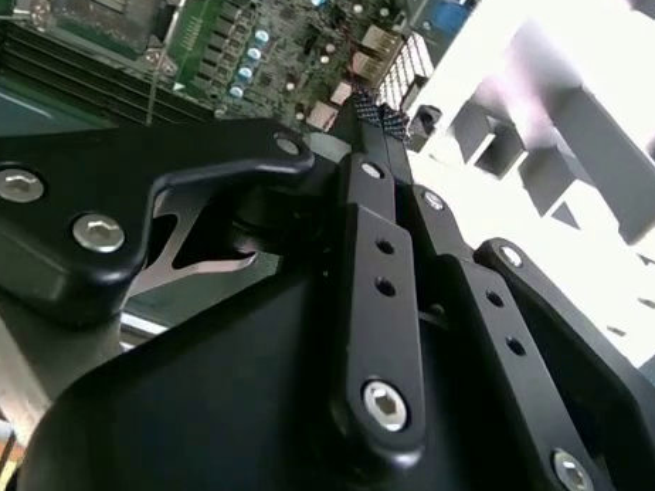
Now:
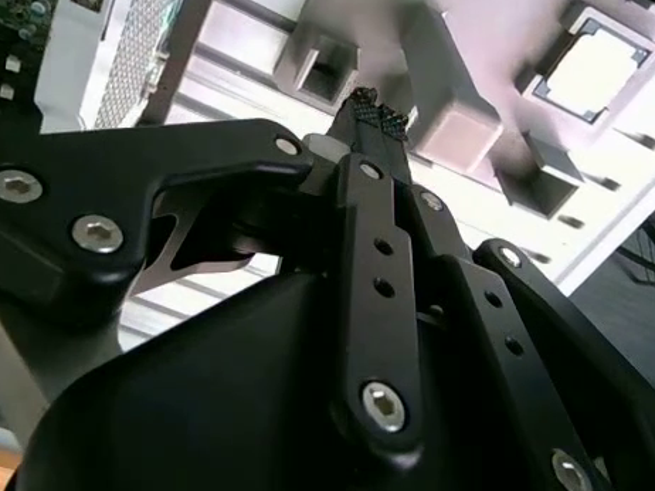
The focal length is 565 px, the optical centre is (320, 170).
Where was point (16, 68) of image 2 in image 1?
hidden
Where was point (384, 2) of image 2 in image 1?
[540, 86]
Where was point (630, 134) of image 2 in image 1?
out of view
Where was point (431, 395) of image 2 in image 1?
on the gripper
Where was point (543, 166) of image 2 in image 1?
out of view
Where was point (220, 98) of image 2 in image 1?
hidden
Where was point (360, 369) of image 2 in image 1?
on the gripper
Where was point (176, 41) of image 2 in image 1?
hidden
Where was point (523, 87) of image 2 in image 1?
out of view
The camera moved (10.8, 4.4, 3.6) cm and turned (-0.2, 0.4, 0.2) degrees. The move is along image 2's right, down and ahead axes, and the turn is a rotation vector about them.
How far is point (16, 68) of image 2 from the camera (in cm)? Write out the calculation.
Same point in image 1: hidden, so can't triangulate
Depth by eye ≈ 33.3 cm
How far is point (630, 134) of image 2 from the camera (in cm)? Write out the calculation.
Same point in image 1: out of view, so can't triangulate
Depth by eye ≈ 38.9 cm
